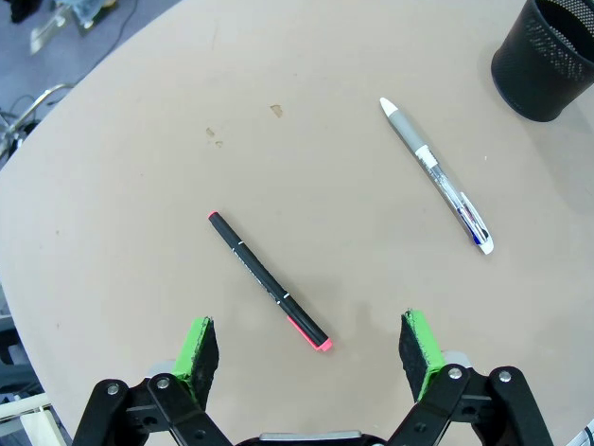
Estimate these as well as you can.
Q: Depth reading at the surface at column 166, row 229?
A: approx. 26.8 cm
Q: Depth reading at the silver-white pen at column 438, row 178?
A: approx. 23.6 cm
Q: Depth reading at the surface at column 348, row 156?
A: approx. 25.4 cm
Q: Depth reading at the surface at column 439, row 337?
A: approx. 22.6 cm
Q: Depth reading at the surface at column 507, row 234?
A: approx. 22.8 cm
